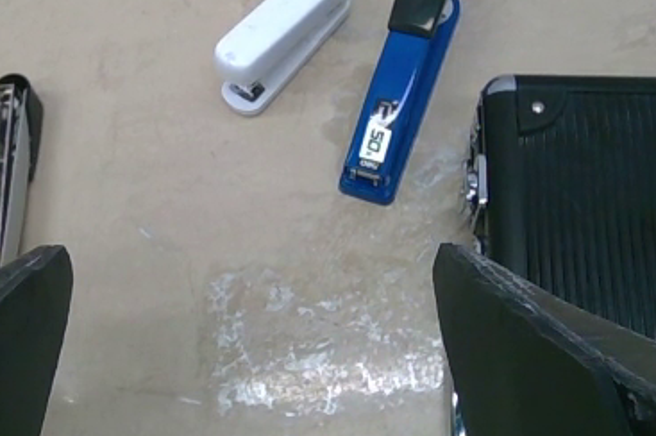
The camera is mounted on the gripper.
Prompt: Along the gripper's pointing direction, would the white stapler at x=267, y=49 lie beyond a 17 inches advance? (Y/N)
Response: N

